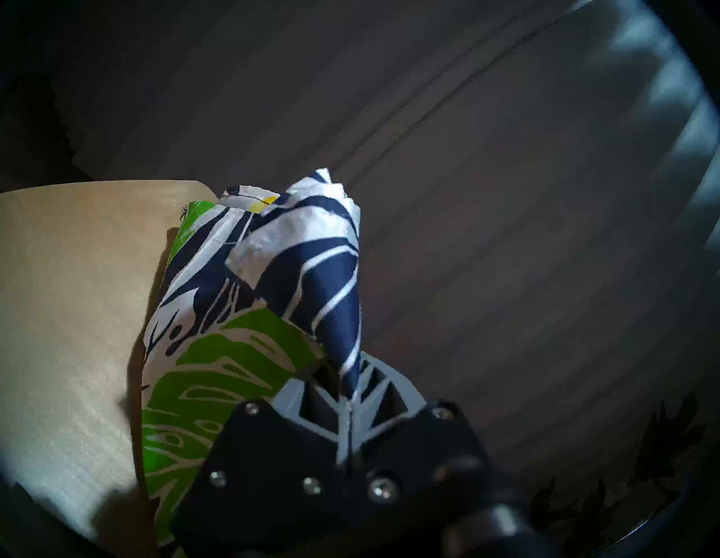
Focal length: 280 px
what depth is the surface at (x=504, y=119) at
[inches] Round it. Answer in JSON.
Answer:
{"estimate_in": 30}
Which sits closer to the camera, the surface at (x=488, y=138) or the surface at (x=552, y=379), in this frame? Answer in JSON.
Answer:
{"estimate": "surface at (x=488, y=138)"}
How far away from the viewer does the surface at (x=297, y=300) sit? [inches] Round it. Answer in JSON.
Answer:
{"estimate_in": 4}
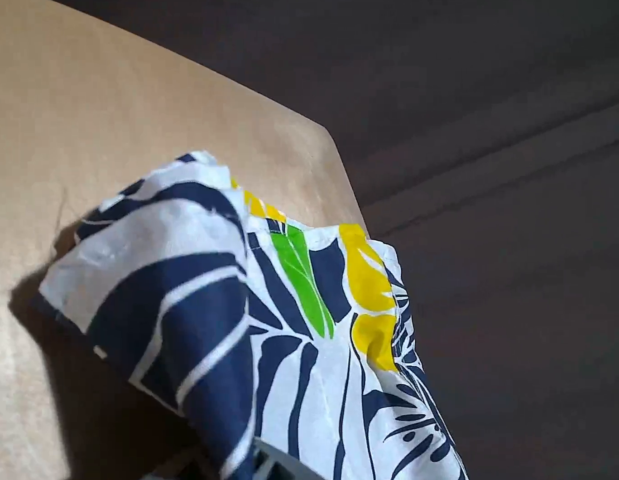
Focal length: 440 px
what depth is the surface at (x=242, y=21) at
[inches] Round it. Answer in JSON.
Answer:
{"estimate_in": 40}
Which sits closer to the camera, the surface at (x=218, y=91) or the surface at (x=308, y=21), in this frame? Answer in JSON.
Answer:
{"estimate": "surface at (x=218, y=91)"}
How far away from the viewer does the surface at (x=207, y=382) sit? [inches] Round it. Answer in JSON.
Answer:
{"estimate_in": 3}
